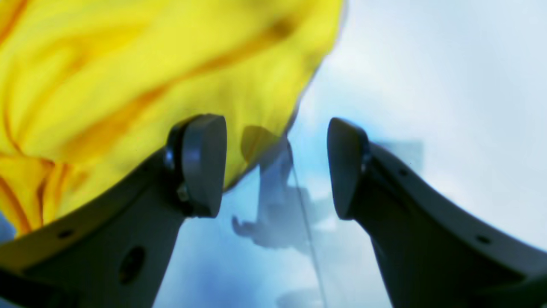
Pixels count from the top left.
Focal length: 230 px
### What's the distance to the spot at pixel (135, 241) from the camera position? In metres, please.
Approximately 0.068 m

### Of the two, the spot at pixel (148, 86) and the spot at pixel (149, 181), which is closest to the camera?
The spot at pixel (149, 181)

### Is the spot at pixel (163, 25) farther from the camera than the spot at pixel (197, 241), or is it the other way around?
The spot at pixel (197, 241)

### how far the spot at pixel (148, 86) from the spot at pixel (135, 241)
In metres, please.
Approximately 0.121 m

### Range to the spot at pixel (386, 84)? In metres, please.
Approximately 0.139 m

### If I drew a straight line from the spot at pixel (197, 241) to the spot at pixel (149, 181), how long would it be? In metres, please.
Approximately 0.147 m

